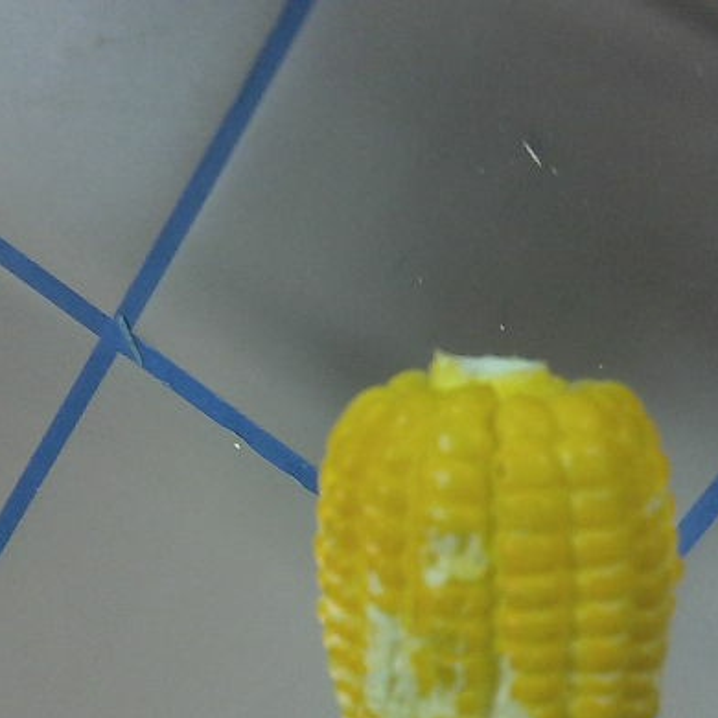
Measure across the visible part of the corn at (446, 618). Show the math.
Actual size ≈ 4.7 cm
Endpoints: (321, 618), (669, 618)
Size in the image = 669 - 321 = 348 px
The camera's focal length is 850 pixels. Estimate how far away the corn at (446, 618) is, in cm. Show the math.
Distance = focal length * actual size / size in the image = 850 * 4.7 / 348 = 11.5 cm
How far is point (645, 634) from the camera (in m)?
0.11
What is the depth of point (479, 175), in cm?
32.9
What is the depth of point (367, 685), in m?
0.12
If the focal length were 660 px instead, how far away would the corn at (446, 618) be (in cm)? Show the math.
Distance = focal length * actual size / size in the image = 660 * 4.7 / 348 = 8.9 cm
